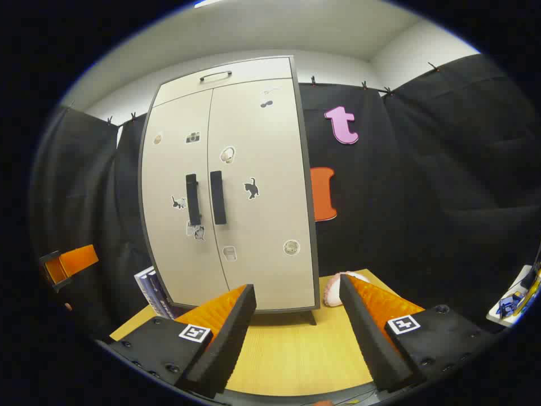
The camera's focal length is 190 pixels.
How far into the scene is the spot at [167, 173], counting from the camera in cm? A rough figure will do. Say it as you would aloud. Fifty centimetres
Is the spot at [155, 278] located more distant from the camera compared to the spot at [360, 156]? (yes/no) No
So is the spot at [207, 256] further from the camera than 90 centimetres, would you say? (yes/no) No
